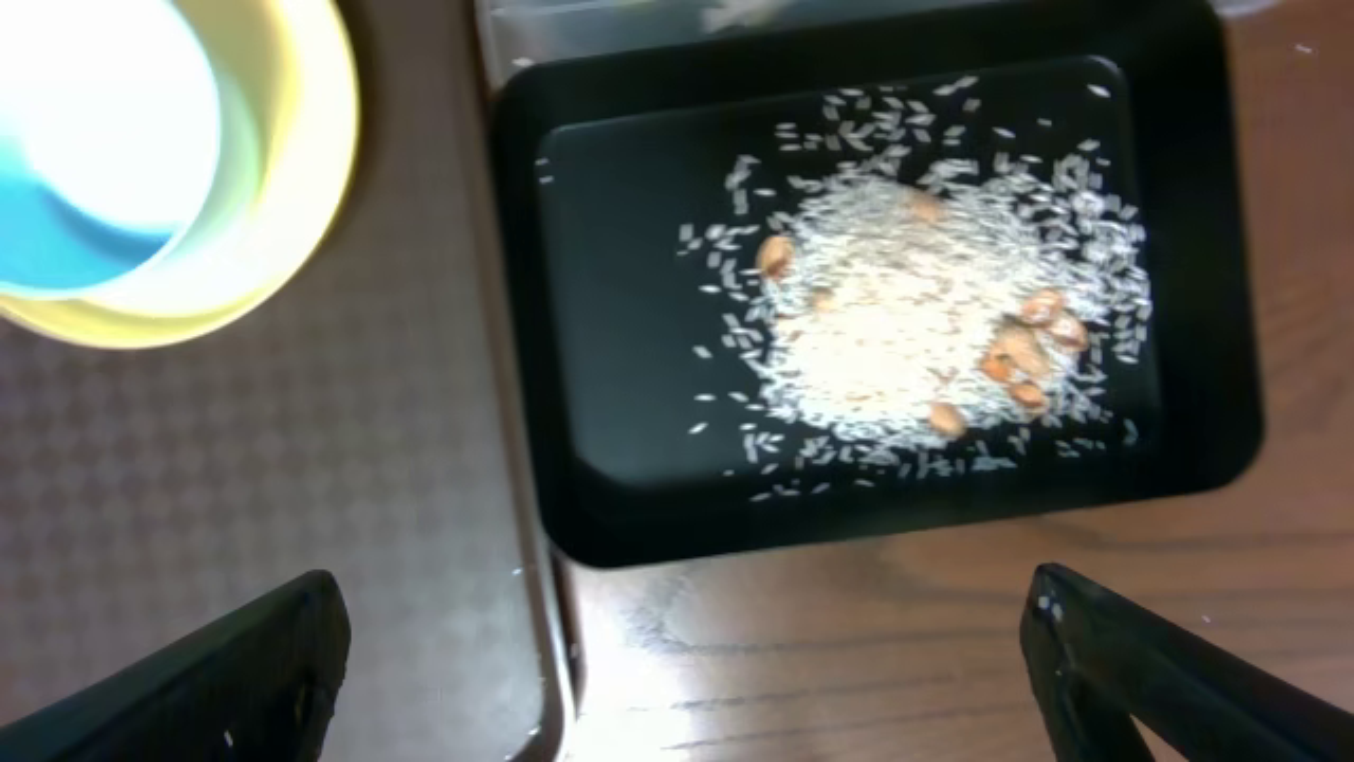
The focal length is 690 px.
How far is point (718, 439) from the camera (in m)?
0.290
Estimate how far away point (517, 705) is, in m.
0.297
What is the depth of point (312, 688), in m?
0.089
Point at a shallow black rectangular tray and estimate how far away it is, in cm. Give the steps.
Pixel: (637, 123)
Endpoints: (516, 325), (1241, 227)
Size in pixels = √((1241 - 516)² + (325 - 227)²) = 732 px
Actual size ≈ 27.7 cm
Distance from the camera = focal length × actual size / size in pixels = 690 × 27.7 / 732 = 26.1 cm
